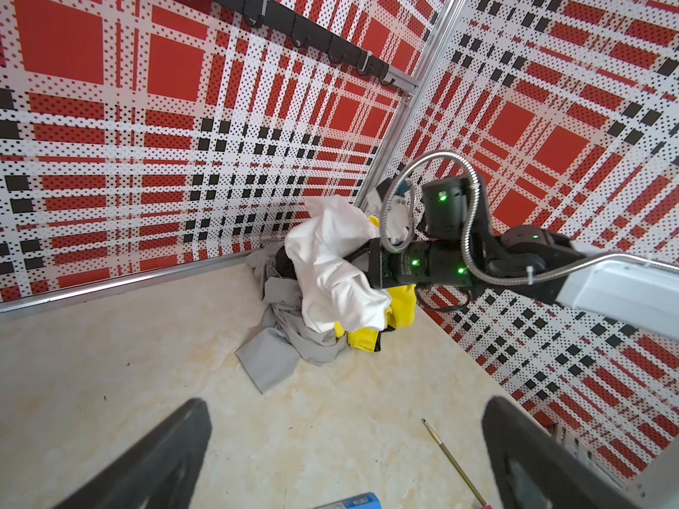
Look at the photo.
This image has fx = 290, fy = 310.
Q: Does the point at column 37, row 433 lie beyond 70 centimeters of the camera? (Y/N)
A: N.
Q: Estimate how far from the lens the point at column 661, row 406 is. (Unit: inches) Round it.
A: I'd say 22 inches.
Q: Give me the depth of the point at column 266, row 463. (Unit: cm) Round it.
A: It's roughly 40 centimeters from the lens.
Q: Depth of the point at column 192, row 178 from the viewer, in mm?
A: Its depth is about 529 millimeters.
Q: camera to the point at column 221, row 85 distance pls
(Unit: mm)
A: 453 millimeters.
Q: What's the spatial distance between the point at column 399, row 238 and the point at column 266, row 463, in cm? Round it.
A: Estimated: 34 centimeters.
